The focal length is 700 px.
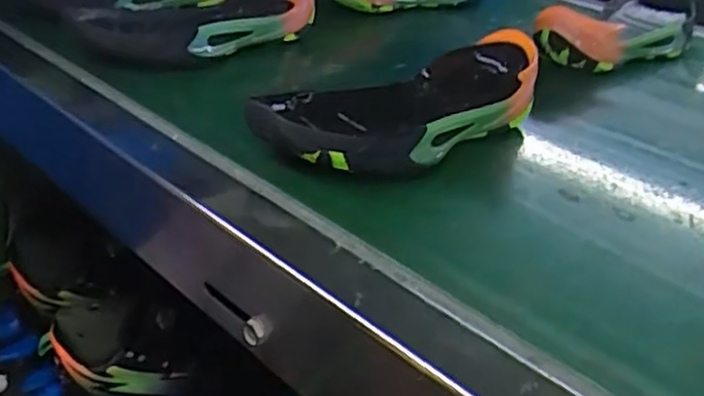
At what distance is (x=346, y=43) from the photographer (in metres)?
0.780

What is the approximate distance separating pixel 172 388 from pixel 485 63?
489 mm

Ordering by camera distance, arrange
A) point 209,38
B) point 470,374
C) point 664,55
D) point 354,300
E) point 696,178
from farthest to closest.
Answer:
point 664,55, point 209,38, point 696,178, point 354,300, point 470,374

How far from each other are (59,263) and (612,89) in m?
0.663

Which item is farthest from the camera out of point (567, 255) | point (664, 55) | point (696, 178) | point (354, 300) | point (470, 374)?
point (664, 55)

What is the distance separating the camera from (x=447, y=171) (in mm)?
476

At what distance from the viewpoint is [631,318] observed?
360mm

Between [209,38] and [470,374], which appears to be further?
[209,38]

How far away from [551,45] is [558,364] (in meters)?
0.407

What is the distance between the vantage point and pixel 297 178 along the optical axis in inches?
17.81

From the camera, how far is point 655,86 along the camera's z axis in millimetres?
660

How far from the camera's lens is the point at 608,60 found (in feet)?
2.173

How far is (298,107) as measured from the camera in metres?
0.501

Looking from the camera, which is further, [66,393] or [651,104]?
[66,393]

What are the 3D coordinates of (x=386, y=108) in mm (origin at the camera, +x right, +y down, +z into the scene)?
(26, -68, 537)

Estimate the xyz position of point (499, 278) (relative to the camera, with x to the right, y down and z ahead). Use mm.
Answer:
(78, 43, 373)

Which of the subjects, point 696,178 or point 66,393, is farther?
point 66,393

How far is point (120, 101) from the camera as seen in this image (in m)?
0.533

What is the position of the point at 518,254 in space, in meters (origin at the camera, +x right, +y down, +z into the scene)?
(0.094, 0.032, 0.395)

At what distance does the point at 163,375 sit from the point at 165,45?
374 mm

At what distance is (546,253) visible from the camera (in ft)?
1.317

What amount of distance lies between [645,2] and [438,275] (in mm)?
593

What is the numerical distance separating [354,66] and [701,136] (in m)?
0.361
